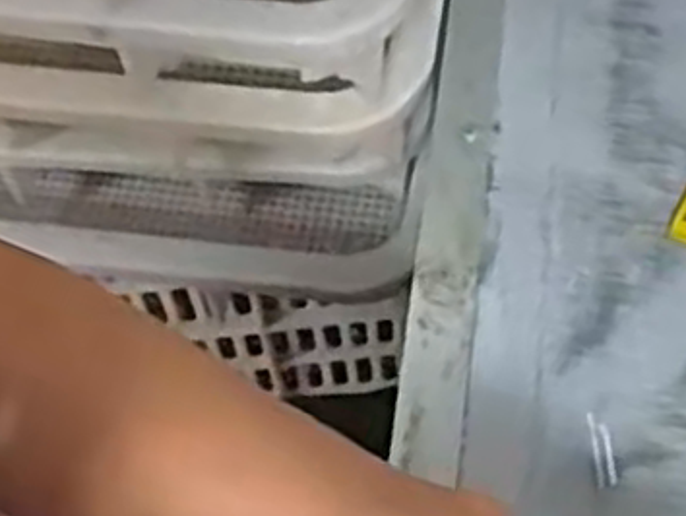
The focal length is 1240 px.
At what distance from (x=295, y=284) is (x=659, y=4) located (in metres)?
0.215

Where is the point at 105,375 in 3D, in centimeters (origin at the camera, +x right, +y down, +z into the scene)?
(-6.5, 3.2, 34.8)

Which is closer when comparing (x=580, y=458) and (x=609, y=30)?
(x=580, y=458)

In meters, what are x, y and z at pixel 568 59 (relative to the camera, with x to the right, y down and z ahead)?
(0.099, -0.087, 0.538)

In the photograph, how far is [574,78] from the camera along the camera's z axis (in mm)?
532

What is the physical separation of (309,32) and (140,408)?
188 millimetres

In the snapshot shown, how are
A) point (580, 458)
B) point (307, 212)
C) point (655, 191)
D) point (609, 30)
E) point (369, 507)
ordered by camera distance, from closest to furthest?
point (369, 507) → point (580, 458) → point (655, 191) → point (609, 30) → point (307, 212)

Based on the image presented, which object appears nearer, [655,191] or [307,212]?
[655,191]

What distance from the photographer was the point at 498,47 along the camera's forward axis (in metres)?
0.545

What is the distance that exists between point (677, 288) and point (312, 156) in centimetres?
19.2

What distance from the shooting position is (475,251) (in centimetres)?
48.9

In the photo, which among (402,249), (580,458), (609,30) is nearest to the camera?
(580,458)

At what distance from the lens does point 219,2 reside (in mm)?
484

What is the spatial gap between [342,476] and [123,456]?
6.0cm

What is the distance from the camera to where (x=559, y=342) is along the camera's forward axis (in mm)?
466

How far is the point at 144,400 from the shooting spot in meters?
0.348

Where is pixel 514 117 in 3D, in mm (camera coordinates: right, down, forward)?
(73, -60, 522)

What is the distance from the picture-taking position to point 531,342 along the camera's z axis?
18.41 inches

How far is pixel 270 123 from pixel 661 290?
0.582 ft

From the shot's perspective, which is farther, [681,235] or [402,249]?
[402,249]

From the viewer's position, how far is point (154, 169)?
61.3 centimetres

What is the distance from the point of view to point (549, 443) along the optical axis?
448 mm

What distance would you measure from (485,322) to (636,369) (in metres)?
0.059
